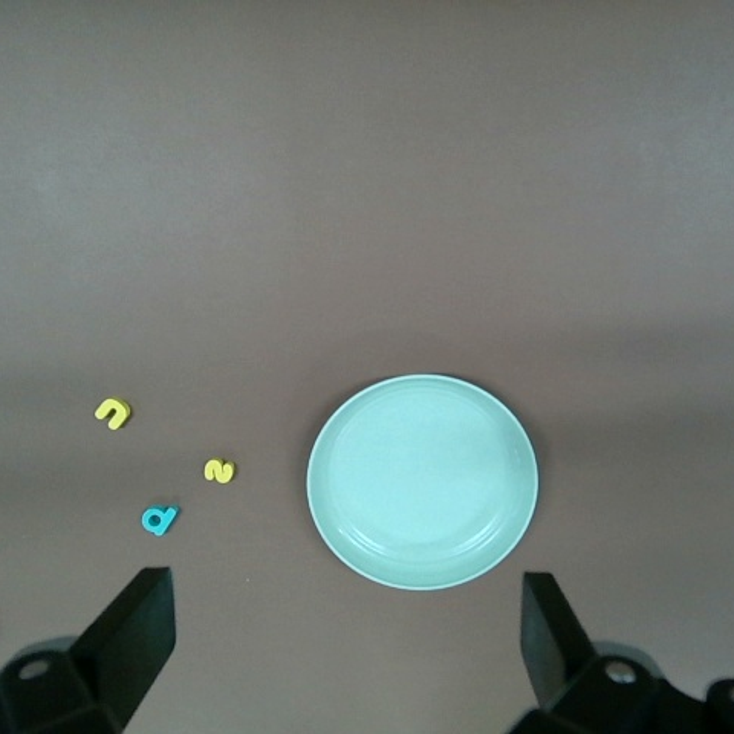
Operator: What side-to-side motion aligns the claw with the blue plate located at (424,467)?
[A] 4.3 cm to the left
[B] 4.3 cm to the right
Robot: [B]
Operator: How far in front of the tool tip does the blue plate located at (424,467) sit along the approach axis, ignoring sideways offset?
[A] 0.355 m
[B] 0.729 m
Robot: [A]
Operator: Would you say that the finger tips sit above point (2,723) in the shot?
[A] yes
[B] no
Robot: [A]
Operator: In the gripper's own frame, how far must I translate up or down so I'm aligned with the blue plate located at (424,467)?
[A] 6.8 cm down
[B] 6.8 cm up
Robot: [A]
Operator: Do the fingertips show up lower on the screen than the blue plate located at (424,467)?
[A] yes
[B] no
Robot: [A]
